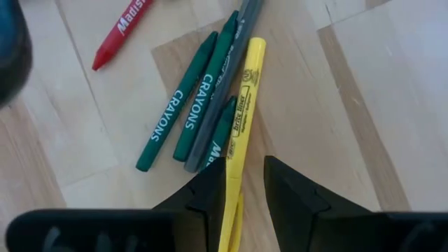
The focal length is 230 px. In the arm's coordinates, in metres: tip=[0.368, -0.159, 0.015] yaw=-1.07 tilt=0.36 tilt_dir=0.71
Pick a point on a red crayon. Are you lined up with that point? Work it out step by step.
Red crayon: at (119, 31)
Where the gripper would land: (246, 163)
Gap right in the image ≈ -0.071 m
Gap up in the image ≈ 0.074 m
Image right, in the arm's axes = (cos(yaw), sin(yaw)) = (cos(-1.07), sin(-1.07)) = (0.480, -0.877)
Image up, in the arm's axes = (-sin(yaw), cos(yaw)) = (0.877, 0.480)
Move = gap right · image right + gap up · image up = -0.071 · (0.480, -0.877) + 0.074 · (0.877, 0.480) = (0.031, 0.098) m
New position = tip + move = (0.368, -0.159) + (0.031, 0.098) = (0.399, -0.061) m
Length of the move = √(0.031² + 0.098²) = 0.103 m
Lined up (within 0.02 m)? 0.103 ≥ 0.02, so no
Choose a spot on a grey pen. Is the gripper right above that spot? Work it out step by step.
Grey pen: at (224, 91)
Where the gripper would land: (246, 163)
Gap right in the image ≈ -0.012 m
Gap up in the image ≈ 0.039 m
Image right, in the arm's axes = (cos(yaw), sin(yaw)) = (cos(-1.07), sin(-1.07)) = (0.480, -0.877)
Image up, in the arm's axes = (-sin(yaw), cos(yaw)) = (0.877, 0.480)
Move = gap right · image right + gap up · image up = -0.012 · (0.480, -0.877) + 0.039 · (0.877, 0.480) = (0.028, 0.029) m
New position = tip + move = (0.368, -0.159) + (0.028, 0.029) = (0.396, -0.130) m
Length of the move = √(0.028² + 0.029²) = 0.040 m
Lined up (within 0.02 m)? 0.040 ≥ 0.02, so no
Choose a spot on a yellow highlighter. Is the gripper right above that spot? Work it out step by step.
Yellow highlighter: at (238, 119)
Where the gripper would land: (246, 163)
Gap right in the image ≈ -0.004 m
Gap up in the image ≈ 0.024 m
Image right, in the arm's axes = (cos(yaw), sin(yaw)) = (cos(-1.07), sin(-1.07)) = (0.480, -0.877)
Image up, in the arm's axes = (-sin(yaw), cos(yaw)) = (0.877, 0.480)
Move = gap right · image right + gap up · image up = -0.004 · (0.480, -0.877) + 0.024 · (0.877, 0.480) = (0.019, 0.015) m
New position = tip + move = (0.368, -0.159) + (0.019, 0.015) = (0.387, -0.144) m
Length of the move = √(0.019² + 0.015²) = 0.024 m
Lined up (within 0.02 m)? 0.024 ≥ 0.02, so no
